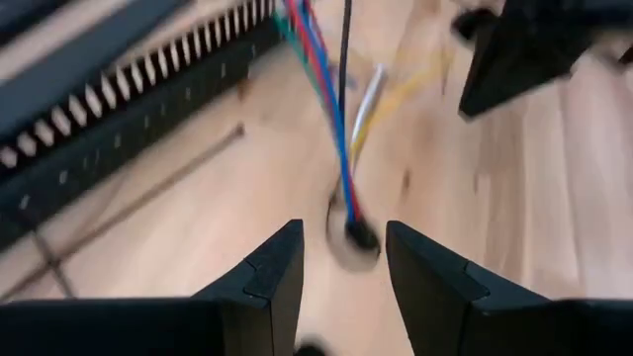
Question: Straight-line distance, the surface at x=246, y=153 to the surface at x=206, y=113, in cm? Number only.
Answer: 6.1

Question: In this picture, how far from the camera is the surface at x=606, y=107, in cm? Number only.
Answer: 43.5

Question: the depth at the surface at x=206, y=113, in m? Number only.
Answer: 0.308

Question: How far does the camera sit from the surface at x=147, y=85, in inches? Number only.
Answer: 11.2

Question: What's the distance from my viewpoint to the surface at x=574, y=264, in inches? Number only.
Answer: 11.6

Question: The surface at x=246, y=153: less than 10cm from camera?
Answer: no

